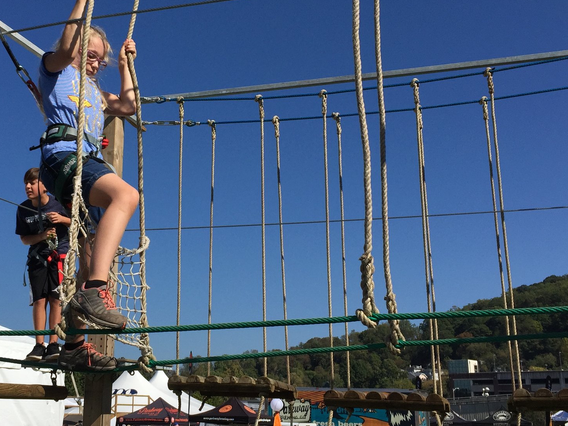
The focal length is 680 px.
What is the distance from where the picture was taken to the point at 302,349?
227 cm

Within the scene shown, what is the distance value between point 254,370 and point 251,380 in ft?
156

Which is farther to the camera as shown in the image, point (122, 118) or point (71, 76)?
point (122, 118)

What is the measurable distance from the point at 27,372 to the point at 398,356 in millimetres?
5046

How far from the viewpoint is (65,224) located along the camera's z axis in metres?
4.25

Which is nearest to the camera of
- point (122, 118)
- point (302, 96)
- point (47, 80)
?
point (47, 80)

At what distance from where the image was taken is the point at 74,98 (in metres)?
2.94

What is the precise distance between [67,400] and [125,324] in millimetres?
21189

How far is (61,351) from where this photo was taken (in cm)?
293

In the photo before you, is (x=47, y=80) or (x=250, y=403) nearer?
(x=47, y=80)

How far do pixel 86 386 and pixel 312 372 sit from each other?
198ft

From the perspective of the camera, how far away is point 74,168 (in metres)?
2.71

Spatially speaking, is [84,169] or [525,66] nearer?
[84,169]

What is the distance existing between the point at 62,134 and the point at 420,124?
347 cm

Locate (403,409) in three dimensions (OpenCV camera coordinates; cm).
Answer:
(80, 132, 487)

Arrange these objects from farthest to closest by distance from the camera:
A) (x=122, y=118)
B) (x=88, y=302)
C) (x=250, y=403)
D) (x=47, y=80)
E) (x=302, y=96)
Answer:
(x=250, y=403)
(x=302, y=96)
(x=122, y=118)
(x=47, y=80)
(x=88, y=302)

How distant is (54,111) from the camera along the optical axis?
2895 millimetres

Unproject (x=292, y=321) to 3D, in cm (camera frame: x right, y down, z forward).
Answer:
(2, 33, 218)

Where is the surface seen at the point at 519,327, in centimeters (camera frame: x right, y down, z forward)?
(1760, 853, 5462)

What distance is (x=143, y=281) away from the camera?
3.32 m

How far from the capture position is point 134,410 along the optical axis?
22.7 m

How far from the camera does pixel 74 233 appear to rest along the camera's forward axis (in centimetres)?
239

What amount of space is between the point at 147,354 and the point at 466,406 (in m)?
56.4
